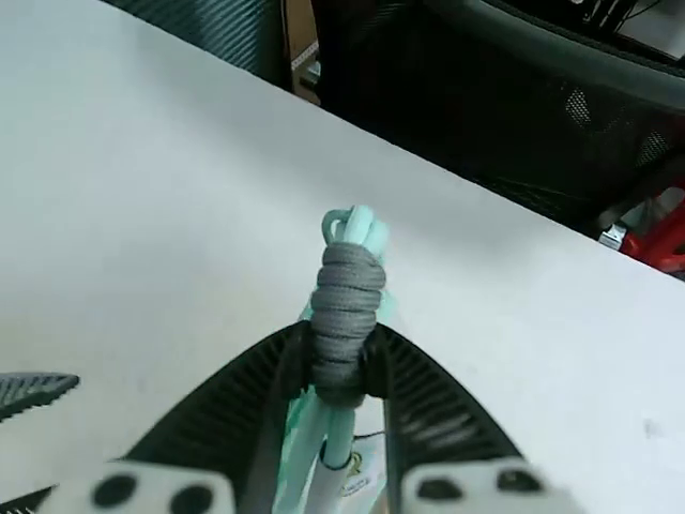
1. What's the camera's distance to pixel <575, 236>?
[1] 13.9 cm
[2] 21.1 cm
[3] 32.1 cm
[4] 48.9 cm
4
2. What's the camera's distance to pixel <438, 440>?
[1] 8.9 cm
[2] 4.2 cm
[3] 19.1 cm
1
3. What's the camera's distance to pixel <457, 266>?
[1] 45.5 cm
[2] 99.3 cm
1
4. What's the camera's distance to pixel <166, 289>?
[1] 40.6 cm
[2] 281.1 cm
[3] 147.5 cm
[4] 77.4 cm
1
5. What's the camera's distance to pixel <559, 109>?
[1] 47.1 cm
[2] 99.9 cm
1
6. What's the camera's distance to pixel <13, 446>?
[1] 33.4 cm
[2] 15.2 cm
1
